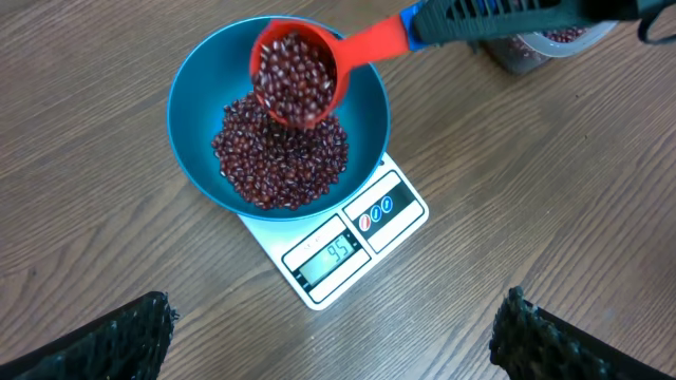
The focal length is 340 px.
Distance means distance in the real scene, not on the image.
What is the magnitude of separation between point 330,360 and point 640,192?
1.331 ft

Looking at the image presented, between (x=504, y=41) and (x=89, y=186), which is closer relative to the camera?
(x=89, y=186)

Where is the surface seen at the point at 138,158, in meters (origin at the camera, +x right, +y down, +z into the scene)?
(-0.200, -0.032, 0.339)

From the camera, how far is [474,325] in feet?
1.121

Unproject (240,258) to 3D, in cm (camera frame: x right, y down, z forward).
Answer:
(-9.5, 6.4, 32.8)

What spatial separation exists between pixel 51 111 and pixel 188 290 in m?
0.229

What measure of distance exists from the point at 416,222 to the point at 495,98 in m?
0.188

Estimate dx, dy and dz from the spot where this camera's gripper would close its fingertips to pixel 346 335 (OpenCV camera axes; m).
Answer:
(0.008, 0.103, 0.229)

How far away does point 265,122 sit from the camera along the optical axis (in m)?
0.308

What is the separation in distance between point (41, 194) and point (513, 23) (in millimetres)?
406

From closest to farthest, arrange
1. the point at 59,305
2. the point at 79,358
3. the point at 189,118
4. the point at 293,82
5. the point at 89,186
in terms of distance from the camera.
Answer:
the point at 79,358 < the point at 293,82 < the point at 189,118 < the point at 59,305 < the point at 89,186

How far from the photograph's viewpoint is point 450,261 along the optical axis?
35.3cm

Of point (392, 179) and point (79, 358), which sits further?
point (392, 179)

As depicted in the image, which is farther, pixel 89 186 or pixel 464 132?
pixel 464 132

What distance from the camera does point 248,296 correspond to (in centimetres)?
32.1

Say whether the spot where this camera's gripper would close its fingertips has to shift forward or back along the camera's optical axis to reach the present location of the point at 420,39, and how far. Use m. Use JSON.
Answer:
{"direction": "forward", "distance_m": 0.083}

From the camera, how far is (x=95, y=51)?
36.0 cm

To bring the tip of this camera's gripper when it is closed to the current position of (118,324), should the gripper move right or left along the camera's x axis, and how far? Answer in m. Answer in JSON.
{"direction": "left", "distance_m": 0.047}

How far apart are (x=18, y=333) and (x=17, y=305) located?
2.3cm

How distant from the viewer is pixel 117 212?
325 mm

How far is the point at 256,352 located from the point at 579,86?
48.1 cm

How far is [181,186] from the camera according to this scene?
337 mm

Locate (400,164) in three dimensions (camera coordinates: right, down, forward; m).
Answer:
(0.066, -0.029, 0.371)

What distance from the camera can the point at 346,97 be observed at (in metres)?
0.320

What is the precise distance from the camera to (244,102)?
0.316 metres

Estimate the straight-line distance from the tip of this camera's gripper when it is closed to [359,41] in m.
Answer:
0.152

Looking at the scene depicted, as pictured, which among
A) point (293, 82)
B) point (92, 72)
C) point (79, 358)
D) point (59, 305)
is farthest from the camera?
point (92, 72)
